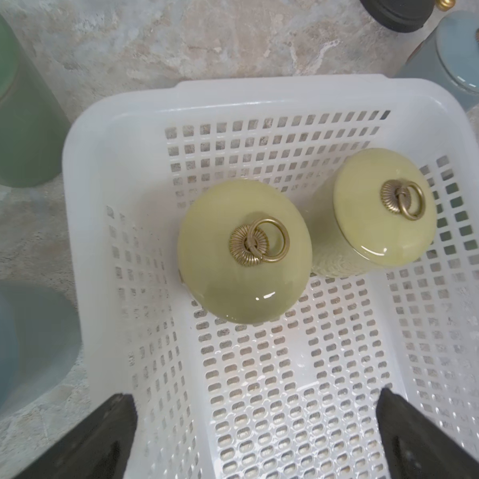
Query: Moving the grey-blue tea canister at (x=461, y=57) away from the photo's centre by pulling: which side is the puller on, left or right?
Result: Right.
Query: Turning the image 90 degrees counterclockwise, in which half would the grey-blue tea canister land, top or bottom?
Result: Top.
